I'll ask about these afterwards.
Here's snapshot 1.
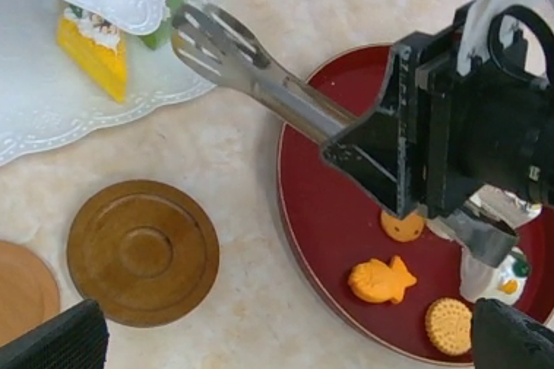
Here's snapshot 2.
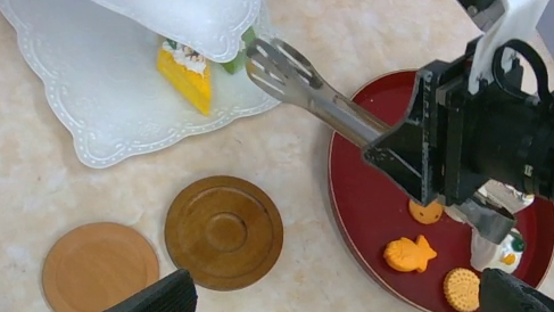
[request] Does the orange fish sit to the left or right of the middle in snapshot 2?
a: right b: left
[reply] a
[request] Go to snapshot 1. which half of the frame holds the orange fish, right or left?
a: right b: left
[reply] a
